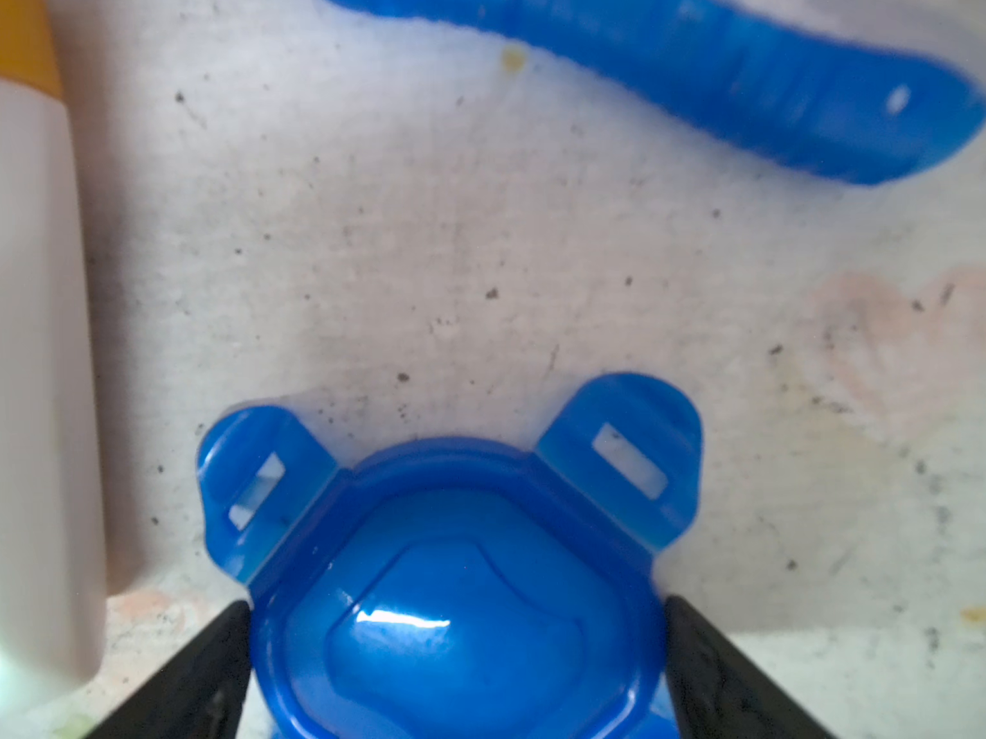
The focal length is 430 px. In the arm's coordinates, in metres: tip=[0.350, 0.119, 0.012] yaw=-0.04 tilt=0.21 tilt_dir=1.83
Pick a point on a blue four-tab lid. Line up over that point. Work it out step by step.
Blue four-tab lid: at (448, 556)
Spot straight below the gripper: (455, 617)
Offset right in the image ≈ -0.001 m
Offset up in the image ≈ 0.020 m
Image right, in the arm's axes = (cos(yaw), sin(yaw)) = (cos(-0.04), sin(-0.04)) = (0.999, -0.040)
Image up, in the arm's axes = (-sin(yaw), cos(yaw)) = (0.040, 0.999)
Move = offset right * image right + offset up * image up = -0.001 * (0.999, -0.040) + 0.020 * (0.040, 0.999) = (0.000, 0.020) m
Target = tip + move = (0.350, 0.119) + (0.000, 0.020) = (0.350, 0.139) m
Distance to move = sqrt(0.000^2 + 0.020^2) = 0.02000 m
Lined up before moving (within 0.02 m)? 0.02000 >= 0.02, so no
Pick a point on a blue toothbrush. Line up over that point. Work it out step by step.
Blue toothbrush: at (682, 74)
Spot straight below the gripper: (455, 617)
Offset right in the image ≈ 0.033 m
Offset up in the image ≈ 0.095 m
Image right, in the arm's axes = (cos(yaw), sin(yaw)) = (cos(-0.04), sin(-0.04)) = (0.999, -0.040)
Image up, in the arm's axes = (-sin(yaw), cos(yaw)) = (0.040, 0.999)
Move = offset right * image right + offset up * image up = 0.033 * (0.999, -0.040) + 0.095 * (0.040, 0.999) = (0.037, 0.094) m
Target = tip + move = (0.350, 0.119) + (0.037, 0.094) = (0.387, 0.213) m
Distance to move = sqrt(0.037^2 + 0.094^2) = 0.101 m
Lined up before moving (within 0.02 m)? 0.101 >= 0.02, so no
